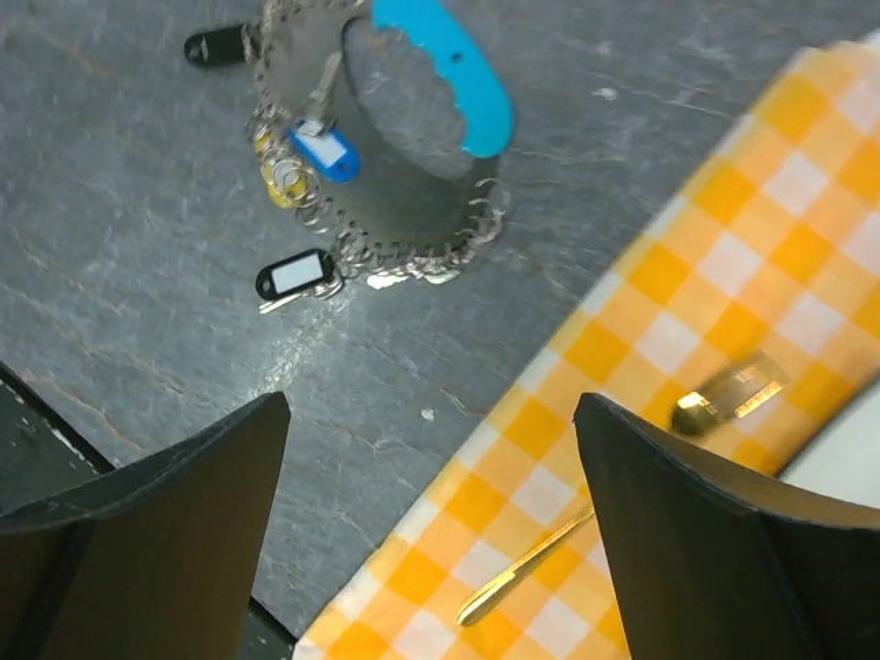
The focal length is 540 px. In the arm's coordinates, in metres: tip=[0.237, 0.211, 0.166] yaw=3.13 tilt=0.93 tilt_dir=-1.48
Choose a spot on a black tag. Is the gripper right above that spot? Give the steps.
Black tag: pixel (310, 268)
Where the gripper would land: (467, 385)
Offset right in the image ≈ -0.090 m
Offset up in the image ≈ 0.067 m
Image right, in the arm's axes = (cos(yaw), sin(yaw)) = (cos(3.13), sin(3.13)) = (-1.000, 0.012)
Image up, in the arm's axes = (-sin(yaw), cos(yaw)) = (-0.012, -1.000)
Move = offset right × image right + offset up × image up = -0.090 × (-1.000, 0.012) + 0.067 × (-0.012, -1.000) = (0.089, -0.068) m
Target = tip + move = (0.237, 0.211) + (0.089, -0.068) = (0.326, 0.143) m
Distance to move = √(0.089² + (-0.068)²) = 0.112 m
Lined up (within 0.02 m)? 0.112 ≥ 0.02, so no
